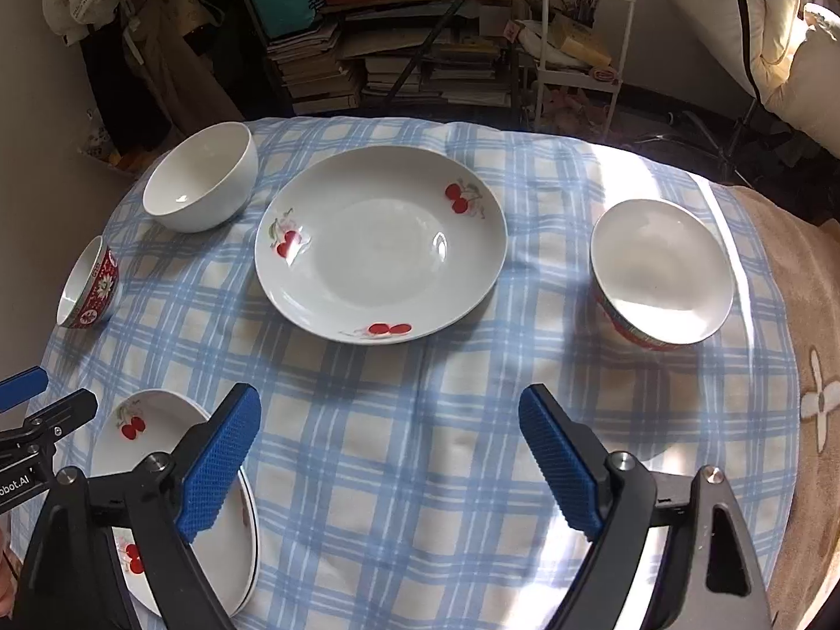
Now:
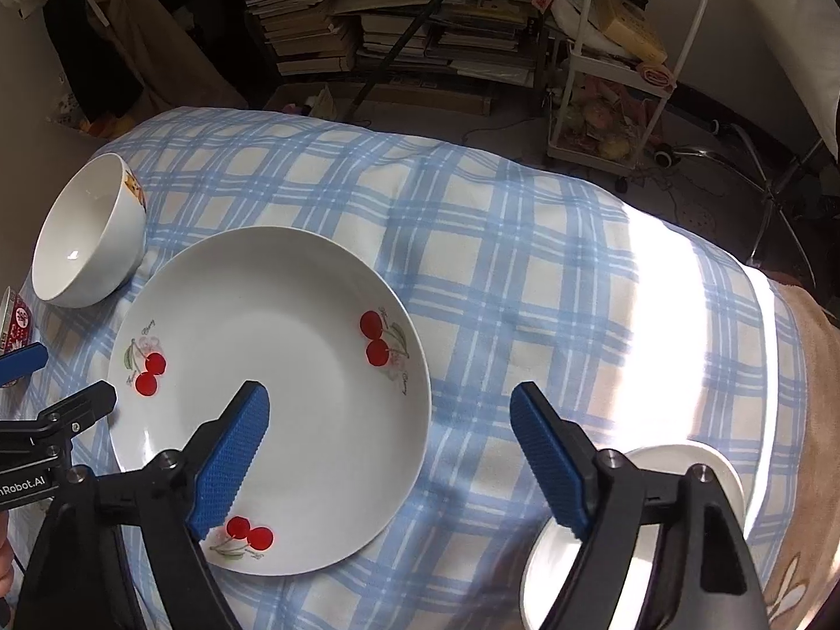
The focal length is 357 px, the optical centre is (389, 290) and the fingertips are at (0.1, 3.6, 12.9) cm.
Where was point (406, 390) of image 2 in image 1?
[484, 217]
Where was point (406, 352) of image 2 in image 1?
[481, 196]
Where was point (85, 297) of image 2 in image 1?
[201, 222]
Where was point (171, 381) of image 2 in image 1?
[305, 250]
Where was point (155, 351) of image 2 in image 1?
[292, 229]
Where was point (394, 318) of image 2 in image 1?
[469, 181]
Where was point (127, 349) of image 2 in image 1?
[271, 226]
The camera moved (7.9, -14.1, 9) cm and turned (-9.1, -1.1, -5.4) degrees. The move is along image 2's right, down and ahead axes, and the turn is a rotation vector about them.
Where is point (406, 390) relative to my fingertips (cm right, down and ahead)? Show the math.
In image 1: (484, 217)
Lens distortion: small
With the camera's turn undone = (484, 217) rotated by (9.1, 1.1, 5.4) degrees = (505, 165)
Shift in y = 165 - 390 = -225 px
Pixels from centre = 165 - 290 = -125 px
Depth = (focal length × move down - pixels from centre × move ahead) / shift = (357 × (-14.1) - (-125) × 9) / (-225) = (-5033.7 - (-1125)) / (-225) = -3908.7 / (-225) = 17.4 cm
Right of the camera = (x - centre x) × depth / focal length = (406 - 389) × 17.4 / 357 = 0.8 cm
Down from the camera = (y - centre y) × depth / focal length = (390 - 290) × 17.4 / 357 = 4.9 cm
Offset = (right, down, depth) - fingertips = (0.8, 4.9, 17.4) - (0.1, 3.6, 12.9) = (0.7, 1.3, 4.5) cm
Is that point where the fingertips would close? no
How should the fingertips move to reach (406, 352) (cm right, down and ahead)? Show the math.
In image 1: (481, 196)
Lens distortion: small
With the camera's turn undone = (481, 196) rotated by (9.1, 1.1, 5.4) degrees = (505, 142)
Shift in y = 142 - 352 = -210 px
Pixels from centre = 142 - 290 = -148 px
Depth = (focal length × move down - pixels from centre × move ahead) / shift = (357 × (-14.1) - (-148) × 9) / (-210) = (-5033.7 - (-1332)) / (-210) = -3701.7 / (-210) = 17.6 cm
Right of the camera = (x - centre x) × depth / focal length = (406 - 389) × 17.6 / 357 = 0.8 cm
Down from the camera = (y - centre y) × depth / focal length = (352 - 290) × 17.6 / 357 = 3.1 cm
Offset = (right, down, depth) - fingertips = (0.8, 3.1, 17.6) - (0.1, 3.6, 12.9) = (0.7, -0.5, 4.7) cm
Is that point where the fingertips would close? no
